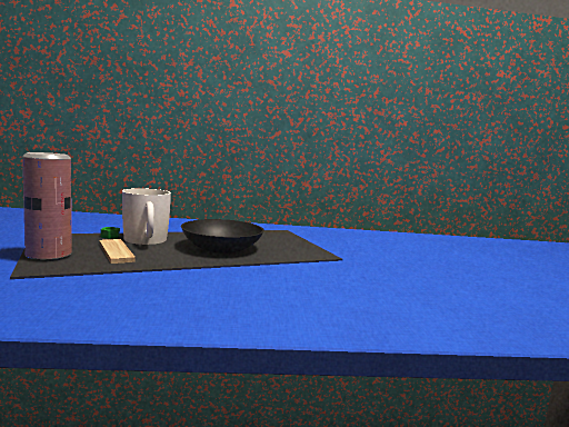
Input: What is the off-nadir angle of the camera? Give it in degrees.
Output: Around 80 deg
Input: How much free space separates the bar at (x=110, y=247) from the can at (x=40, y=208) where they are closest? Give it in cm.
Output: Around 4.1 centimetres
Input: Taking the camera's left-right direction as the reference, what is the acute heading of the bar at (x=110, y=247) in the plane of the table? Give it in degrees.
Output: Around 58 deg
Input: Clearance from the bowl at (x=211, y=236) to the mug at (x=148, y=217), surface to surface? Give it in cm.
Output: Around 2.7 centimetres
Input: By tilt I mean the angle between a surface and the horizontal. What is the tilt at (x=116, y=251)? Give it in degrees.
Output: Around 0 deg
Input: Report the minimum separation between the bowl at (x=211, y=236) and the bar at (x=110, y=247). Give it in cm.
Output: Around 8.0 centimetres
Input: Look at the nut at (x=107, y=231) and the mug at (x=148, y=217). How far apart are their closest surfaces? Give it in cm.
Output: Around 0.9 centimetres
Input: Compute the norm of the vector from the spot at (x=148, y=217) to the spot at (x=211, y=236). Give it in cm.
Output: Around 9.7 centimetres
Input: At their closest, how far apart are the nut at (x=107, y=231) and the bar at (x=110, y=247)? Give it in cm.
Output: Around 3.0 centimetres
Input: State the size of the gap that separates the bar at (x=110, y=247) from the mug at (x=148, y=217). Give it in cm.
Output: Around 1.1 centimetres
